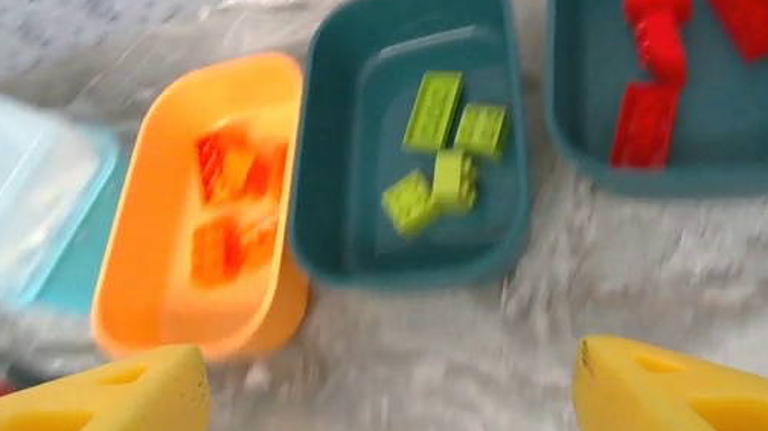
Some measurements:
Operator: After rotating the image 360 degrees, is the red lego at column 762, row 22 on the right or left of the lime green lego at column 430, row 124?
Robot: right
Operator: To have a horizontal scan of the image reach the lime green lego at column 430, row 124 only after the red lego at column 762, row 22, should it begin at the left or right edge?
Robot: right
Operator: Reading the photo row by row from the bottom, which of the lime green lego at column 430, row 124 or the red lego at column 762, row 22 would you reach first?
Robot: the lime green lego
Operator: Treated as a south-up map, would the red lego at column 762, row 22 lie to the south of the lime green lego at column 430, row 124?
Robot: yes
